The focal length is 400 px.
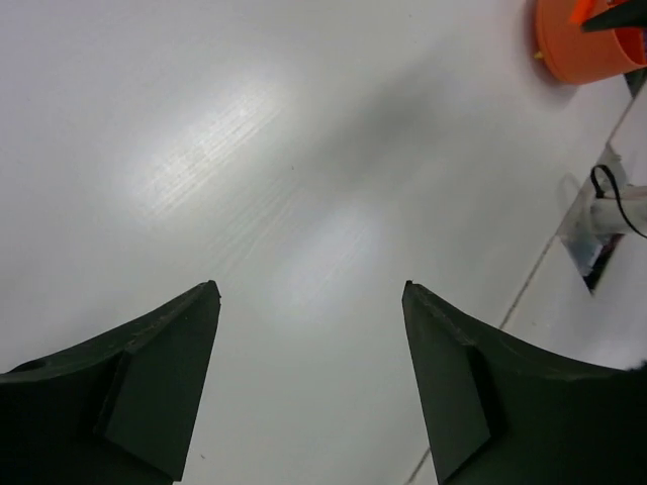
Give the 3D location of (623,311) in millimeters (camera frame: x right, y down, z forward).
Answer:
(477, 111, 632)

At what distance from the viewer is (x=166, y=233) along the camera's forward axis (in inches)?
11.41

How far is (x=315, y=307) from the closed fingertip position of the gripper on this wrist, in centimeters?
20.7

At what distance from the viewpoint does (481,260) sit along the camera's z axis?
18.32 inches

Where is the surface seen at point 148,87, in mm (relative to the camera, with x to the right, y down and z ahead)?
(-129, -112, 283)

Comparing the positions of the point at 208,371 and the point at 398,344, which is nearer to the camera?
the point at 208,371

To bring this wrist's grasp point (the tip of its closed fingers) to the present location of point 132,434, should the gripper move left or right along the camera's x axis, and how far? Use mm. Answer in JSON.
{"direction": "left", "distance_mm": 35}

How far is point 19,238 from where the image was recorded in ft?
0.807

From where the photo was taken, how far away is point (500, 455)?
0.232 ft

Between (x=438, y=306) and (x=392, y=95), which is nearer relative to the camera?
(x=438, y=306)

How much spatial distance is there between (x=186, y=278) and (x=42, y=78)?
6.29 inches

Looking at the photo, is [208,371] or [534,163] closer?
[208,371]

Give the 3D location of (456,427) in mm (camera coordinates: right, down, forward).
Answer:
(30, 43, 92)

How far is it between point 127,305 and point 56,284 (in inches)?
1.79

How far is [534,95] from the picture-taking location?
0.521 m

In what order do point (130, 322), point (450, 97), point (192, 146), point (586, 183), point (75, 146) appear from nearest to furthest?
point (130, 322), point (75, 146), point (192, 146), point (450, 97), point (586, 183)

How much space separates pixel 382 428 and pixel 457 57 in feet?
1.345

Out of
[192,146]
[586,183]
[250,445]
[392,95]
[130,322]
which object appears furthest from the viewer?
[586,183]

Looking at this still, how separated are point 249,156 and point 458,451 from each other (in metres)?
0.276

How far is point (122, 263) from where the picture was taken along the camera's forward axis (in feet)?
0.903

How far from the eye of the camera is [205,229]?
304 millimetres

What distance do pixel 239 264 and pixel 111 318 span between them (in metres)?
0.097

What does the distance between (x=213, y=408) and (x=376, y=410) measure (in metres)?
0.162

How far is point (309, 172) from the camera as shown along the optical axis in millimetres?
350

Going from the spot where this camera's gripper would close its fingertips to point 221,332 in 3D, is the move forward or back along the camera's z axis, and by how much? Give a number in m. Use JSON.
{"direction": "forward", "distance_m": 0.161}

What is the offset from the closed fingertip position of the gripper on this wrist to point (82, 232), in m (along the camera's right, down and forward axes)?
(-0.157, -0.025, 0.114)

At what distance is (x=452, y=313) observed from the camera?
10.7cm
